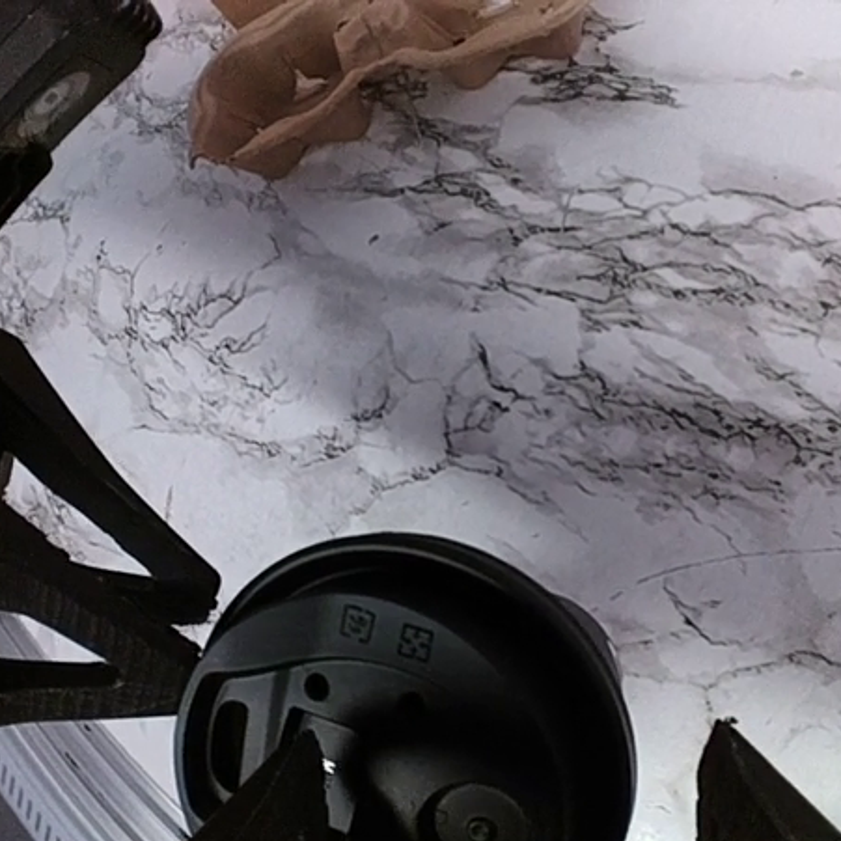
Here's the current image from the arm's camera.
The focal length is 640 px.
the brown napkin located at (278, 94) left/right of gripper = Left
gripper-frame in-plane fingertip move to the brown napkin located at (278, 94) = 4.8 inches to the left, then 4.9 inches up
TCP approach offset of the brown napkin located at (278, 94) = 11.3 inches
